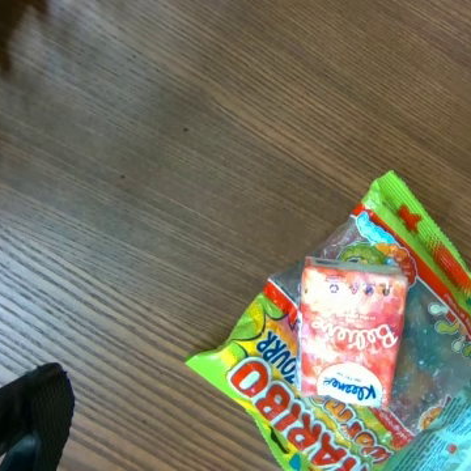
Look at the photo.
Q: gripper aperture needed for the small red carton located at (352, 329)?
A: 5.1 centimetres
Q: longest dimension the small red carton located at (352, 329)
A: 7.3 centimetres
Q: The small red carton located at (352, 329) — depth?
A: 21.4 centimetres
